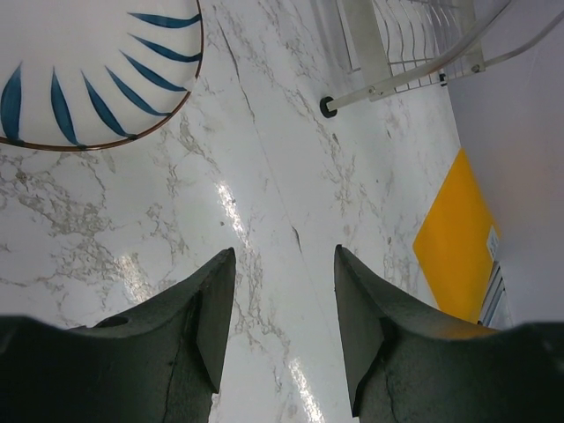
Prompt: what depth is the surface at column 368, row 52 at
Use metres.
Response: 0.346 m

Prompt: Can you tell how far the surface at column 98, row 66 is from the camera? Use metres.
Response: 0.218 m

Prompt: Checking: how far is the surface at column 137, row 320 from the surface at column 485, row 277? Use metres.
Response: 0.752 m

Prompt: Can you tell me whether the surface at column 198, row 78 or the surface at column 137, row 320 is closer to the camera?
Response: The surface at column 137, row 320

